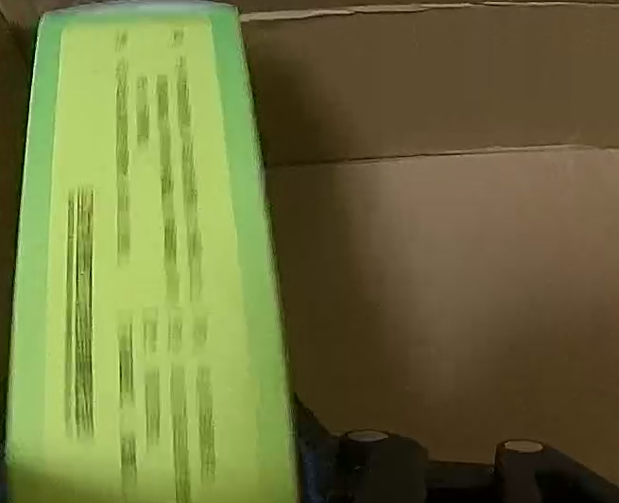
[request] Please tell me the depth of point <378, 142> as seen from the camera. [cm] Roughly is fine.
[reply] approx. 23 centimeters
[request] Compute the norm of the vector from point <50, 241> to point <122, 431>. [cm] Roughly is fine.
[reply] approx. 3 centimeters
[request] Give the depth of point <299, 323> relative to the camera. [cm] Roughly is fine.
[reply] approx. 22 centimeters
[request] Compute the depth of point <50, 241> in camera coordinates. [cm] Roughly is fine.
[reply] approx. 11 centimeters
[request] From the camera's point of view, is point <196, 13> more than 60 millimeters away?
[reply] yes
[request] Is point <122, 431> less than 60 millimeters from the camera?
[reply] no
